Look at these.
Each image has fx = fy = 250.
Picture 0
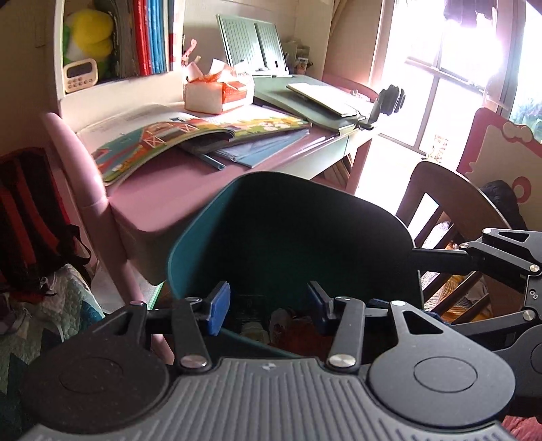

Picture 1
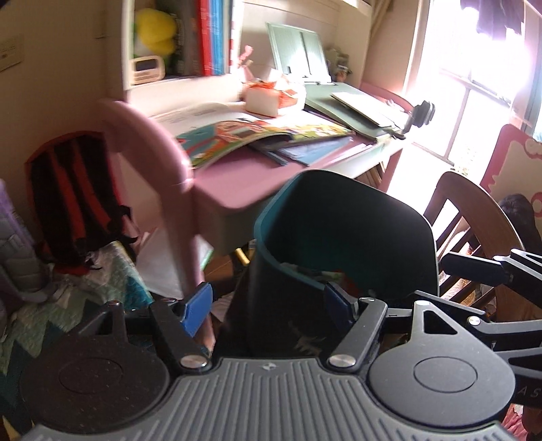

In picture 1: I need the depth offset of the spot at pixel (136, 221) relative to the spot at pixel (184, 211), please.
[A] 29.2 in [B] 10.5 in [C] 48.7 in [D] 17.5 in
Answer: D
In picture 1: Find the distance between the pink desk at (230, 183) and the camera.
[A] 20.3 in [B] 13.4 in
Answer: B
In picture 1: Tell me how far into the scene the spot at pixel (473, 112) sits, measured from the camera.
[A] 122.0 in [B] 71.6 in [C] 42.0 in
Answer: B
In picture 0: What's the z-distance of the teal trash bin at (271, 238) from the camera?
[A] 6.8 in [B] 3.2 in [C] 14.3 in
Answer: C
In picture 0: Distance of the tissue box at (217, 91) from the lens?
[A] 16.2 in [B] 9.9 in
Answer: A
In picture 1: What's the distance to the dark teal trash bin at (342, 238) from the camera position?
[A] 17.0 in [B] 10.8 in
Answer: A
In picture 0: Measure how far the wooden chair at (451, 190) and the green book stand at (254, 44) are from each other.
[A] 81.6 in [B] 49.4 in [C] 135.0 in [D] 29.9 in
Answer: D
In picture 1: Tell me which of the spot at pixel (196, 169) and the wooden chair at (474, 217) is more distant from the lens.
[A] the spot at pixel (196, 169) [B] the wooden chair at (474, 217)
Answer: B
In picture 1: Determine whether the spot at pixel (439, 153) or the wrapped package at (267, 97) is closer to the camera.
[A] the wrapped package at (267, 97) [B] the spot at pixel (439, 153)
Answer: A
